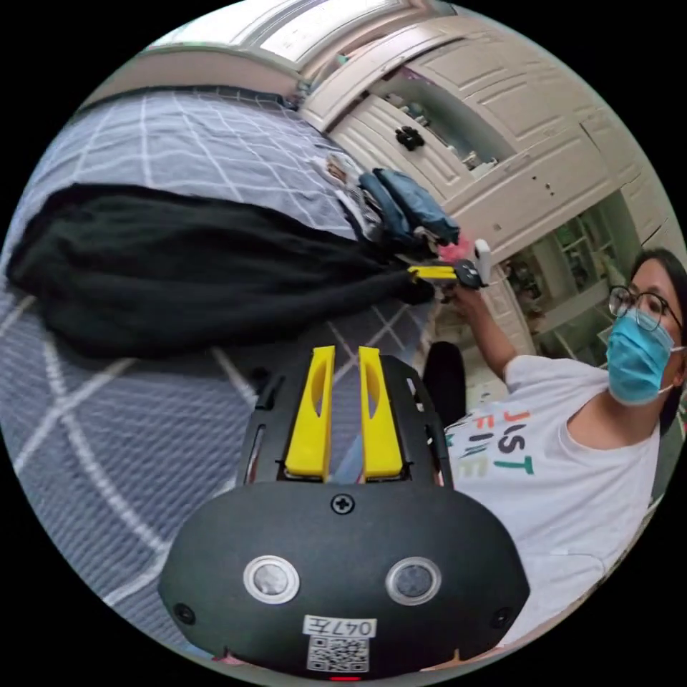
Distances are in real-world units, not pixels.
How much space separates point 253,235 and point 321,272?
14.1cm

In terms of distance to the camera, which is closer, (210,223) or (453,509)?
(453,509)

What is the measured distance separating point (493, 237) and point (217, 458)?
1.563 meters

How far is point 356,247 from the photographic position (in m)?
0.507

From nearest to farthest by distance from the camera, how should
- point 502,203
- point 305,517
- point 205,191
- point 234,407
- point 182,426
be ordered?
point 305,517 < point 182,426 < point 234,407 < point 205,191 < point 502,203

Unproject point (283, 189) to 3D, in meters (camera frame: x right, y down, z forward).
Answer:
(-0.180, -0.446, 0.449)

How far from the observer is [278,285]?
0.282 metres

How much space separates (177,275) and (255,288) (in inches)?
4.23

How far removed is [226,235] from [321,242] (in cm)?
21.4

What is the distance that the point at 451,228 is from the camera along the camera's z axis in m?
0.533

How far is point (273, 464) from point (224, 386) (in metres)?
0.173

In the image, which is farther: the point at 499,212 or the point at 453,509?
the point at 499,212

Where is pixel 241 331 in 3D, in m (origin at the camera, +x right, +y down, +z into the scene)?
(-0.126, -0.020, 0.221)

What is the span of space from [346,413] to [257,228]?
1.103 ft

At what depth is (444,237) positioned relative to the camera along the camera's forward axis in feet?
1.969

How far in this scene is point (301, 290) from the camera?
31.5 centimetres

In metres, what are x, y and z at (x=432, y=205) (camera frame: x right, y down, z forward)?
(0.258, -0.431, 0.486)

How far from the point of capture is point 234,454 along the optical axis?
0.559 ft

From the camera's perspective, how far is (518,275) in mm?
1313

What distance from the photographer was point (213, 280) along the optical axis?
21.6 centimetres

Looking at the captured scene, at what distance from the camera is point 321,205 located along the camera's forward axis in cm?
55.3

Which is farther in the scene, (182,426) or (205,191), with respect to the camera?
(205,191)

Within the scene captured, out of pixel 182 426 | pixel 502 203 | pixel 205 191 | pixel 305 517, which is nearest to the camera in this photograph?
pixel 305 517
